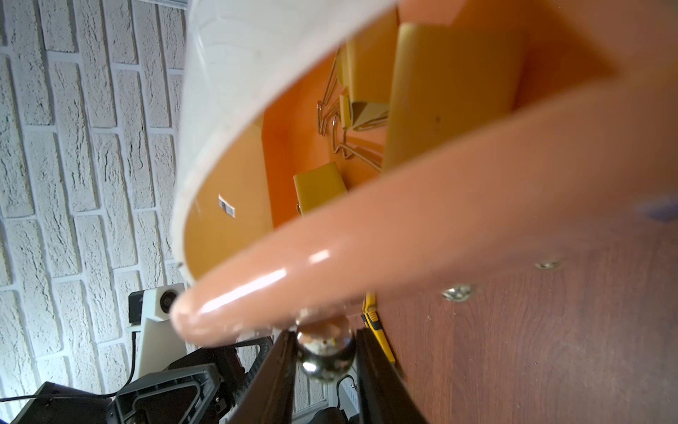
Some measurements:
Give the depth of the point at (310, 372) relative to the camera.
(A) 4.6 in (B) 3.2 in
B
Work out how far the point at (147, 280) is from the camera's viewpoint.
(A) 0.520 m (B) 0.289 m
A
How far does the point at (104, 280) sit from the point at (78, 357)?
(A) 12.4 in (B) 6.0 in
B
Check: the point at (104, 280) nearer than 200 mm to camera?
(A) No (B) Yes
A
